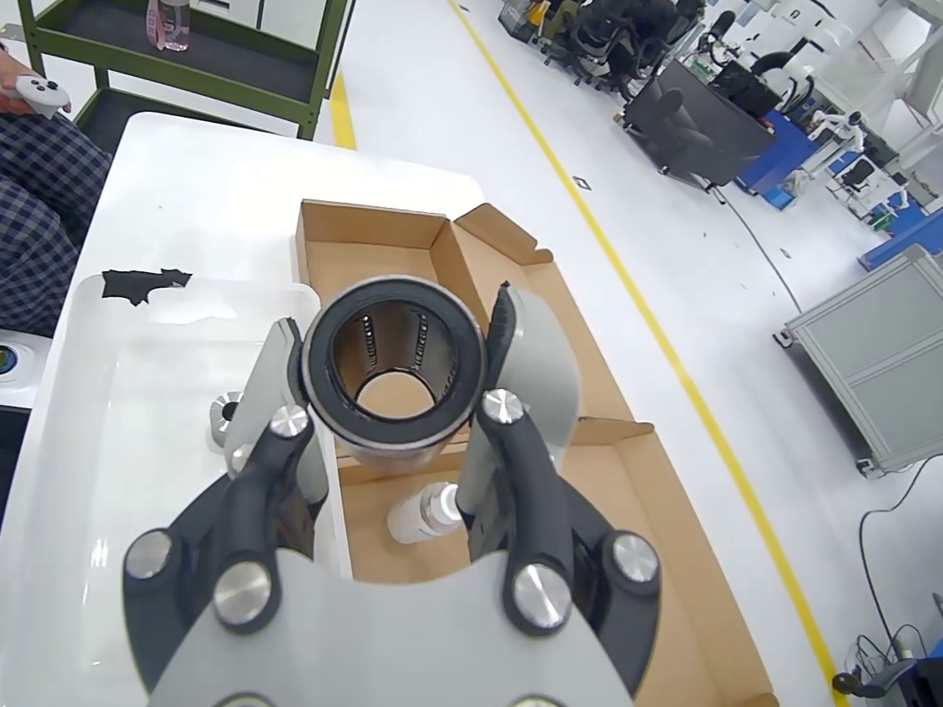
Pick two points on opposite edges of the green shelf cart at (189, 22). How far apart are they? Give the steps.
Actual size: about 67.3 cm
Edge pixels: (21, 22), (341, 22)
Size in pixels = 341 - 21 = 320 px
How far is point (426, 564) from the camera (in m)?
0.374
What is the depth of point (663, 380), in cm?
162.1
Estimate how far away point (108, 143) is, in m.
1.048
